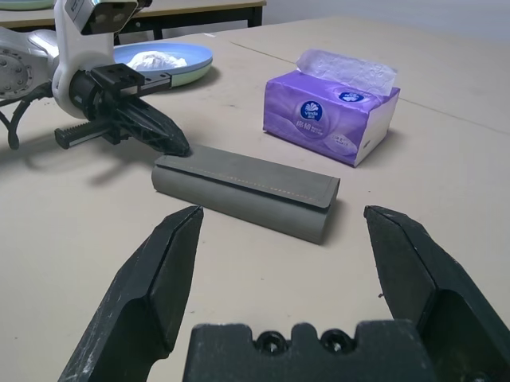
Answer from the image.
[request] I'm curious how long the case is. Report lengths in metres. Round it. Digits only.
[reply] 0.16
